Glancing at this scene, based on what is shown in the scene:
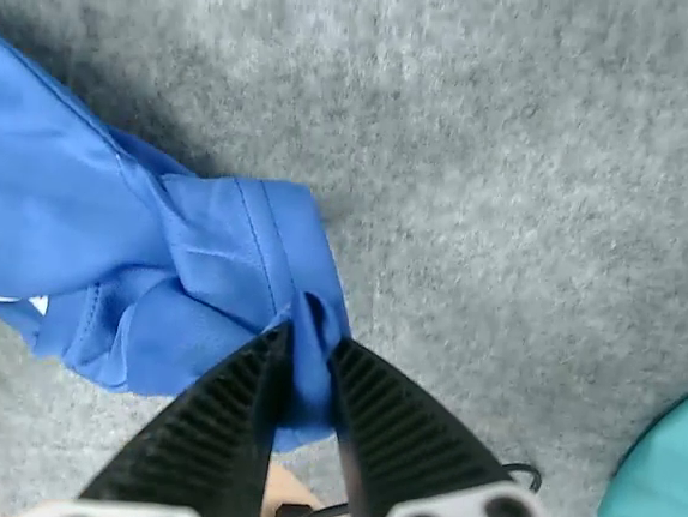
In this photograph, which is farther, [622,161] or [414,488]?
[622,161]

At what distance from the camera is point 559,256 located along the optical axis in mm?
199

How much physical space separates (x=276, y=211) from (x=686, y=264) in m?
0.153

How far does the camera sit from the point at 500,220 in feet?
0.635

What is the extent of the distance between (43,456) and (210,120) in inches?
7.35

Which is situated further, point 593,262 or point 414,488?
point 593,262

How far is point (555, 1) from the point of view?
161mm

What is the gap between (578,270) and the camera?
0.201 metres

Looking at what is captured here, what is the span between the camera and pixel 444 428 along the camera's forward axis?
0.315ft

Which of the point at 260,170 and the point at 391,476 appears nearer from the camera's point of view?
the point at 391,476

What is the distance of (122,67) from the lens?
0.581 ft

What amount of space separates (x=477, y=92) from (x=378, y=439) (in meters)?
0.121

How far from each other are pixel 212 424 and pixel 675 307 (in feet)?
0.603

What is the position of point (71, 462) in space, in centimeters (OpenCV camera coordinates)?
(-13.0, 9.7, 26.0)

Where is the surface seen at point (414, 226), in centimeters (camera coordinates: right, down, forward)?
(2.5, -1.2, 19.6)

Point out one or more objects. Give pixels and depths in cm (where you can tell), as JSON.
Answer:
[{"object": "teal shirt", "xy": [674, 484], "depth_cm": 23.2}, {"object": "blue shirt", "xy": [146, 269]}]

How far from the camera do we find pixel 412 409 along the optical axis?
4.03 inches

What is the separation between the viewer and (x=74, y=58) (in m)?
0.177
